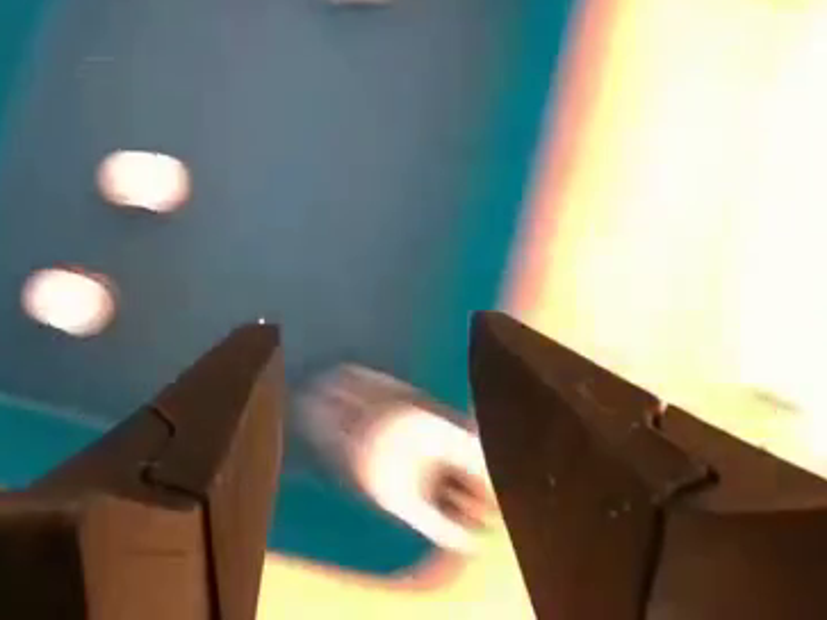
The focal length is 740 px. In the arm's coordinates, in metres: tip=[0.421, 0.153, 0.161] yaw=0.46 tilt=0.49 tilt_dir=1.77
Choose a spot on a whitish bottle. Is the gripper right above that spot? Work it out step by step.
Whitish bottle: at (397, 450)
Going straight down, the gripper lands at: (274, 316)
Offset right in the image ≈ 0.024 m
Offset up in the image ≈ -0.032 m
Image right, in the arm's axes = (cos(yaw), sin(yaw)) = (cos(0.46), sin(0.46)) = (0.896, 0.444)
Image up, in the arm's axes = (-sin(yaw), cos(yaw)) = (-0.444, 0.896)
Move = offset right × image right + offset up × image up = 0.024 × (0.896, 0.444) + (-0.032) × (-0.444, 0.896) = (0.036, -0.018) m
Goal = tip + move = (0.421, 0.153) + (0.036, -0.018) = (0.457, 0.135) m
Distance to move = √(0.036² + (-0.018)²) = 0.040 m
Lined up (within 0.02 m)? 0.040 ≥ 0.02, so no
